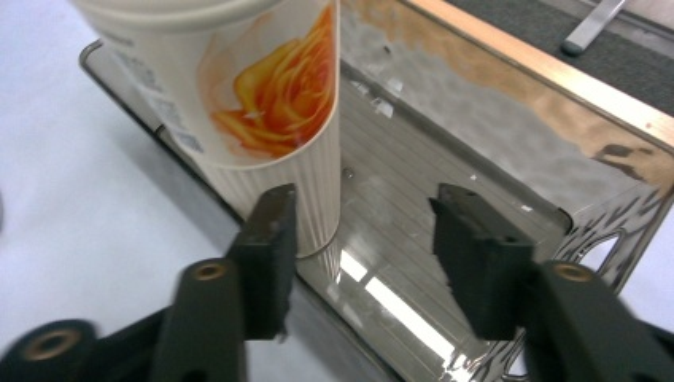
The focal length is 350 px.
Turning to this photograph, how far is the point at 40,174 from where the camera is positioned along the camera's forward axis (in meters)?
0.240

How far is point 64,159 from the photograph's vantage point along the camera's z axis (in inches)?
9.61

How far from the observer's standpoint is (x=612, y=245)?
149mm

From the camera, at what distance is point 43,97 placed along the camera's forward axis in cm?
26.9

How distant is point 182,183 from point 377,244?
137 millimetres

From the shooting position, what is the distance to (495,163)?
0.232 metres

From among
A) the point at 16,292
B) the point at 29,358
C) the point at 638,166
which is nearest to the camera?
the point at 29,358

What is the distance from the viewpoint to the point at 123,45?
85mm

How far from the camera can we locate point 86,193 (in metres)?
0.232

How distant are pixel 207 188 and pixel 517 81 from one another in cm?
19.6

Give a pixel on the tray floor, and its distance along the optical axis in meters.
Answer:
[406,158], 0.237 meters

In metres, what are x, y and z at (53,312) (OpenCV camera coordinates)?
(-0.164, 0.070, 0.199)

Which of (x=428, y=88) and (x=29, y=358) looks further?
(x=428, y=88)

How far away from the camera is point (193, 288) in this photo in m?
0.064

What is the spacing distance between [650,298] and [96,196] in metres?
0.348

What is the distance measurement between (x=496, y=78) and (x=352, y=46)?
0.115 meters

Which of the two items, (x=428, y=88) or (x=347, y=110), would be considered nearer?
(x=428, y=88)

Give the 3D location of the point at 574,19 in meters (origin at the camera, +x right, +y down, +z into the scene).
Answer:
(0.845, -0.607, 1.209)
